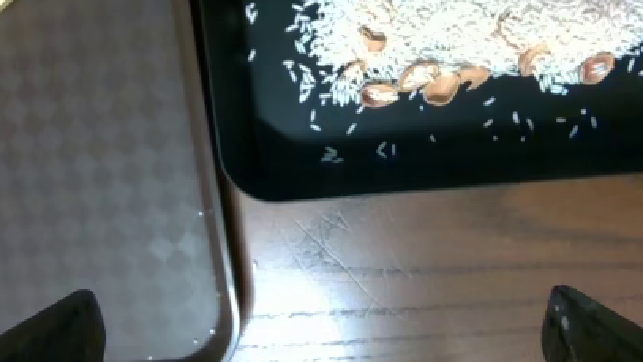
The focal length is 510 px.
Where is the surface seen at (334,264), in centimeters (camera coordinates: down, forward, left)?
(4.6, 28.9, -0.7)

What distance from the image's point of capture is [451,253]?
0.925 ft

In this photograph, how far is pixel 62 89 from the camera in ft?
0.918

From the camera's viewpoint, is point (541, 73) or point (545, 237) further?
point (545, 237)

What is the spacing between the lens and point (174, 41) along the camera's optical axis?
0.880 feet

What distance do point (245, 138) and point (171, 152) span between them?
0.046m

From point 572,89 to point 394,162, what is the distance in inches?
3.78

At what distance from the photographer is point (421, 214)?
0.279 meters

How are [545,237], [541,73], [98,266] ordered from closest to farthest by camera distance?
1. [541,73]
2. [545,237]
3. [98,266]

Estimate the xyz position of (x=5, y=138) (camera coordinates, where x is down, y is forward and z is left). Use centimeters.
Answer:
(-2.4, 28.8, 18.2)

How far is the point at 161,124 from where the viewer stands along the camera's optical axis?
0.278m

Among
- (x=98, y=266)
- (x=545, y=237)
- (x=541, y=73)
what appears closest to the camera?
(x=541, y=73)

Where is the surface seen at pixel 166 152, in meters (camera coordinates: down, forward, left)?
(-0.016, 0.281, 0.085)

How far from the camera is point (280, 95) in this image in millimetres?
269

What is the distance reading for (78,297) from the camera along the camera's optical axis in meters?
0.089

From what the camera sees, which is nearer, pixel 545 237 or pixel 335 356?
pixel 545 237

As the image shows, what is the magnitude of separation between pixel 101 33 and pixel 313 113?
0.123 meters

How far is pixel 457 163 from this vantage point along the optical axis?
26.8 centimetres

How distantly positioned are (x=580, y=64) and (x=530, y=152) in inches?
1.96

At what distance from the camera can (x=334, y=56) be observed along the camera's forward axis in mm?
262

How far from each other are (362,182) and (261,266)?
0.256ft

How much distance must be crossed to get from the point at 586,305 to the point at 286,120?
203 mm
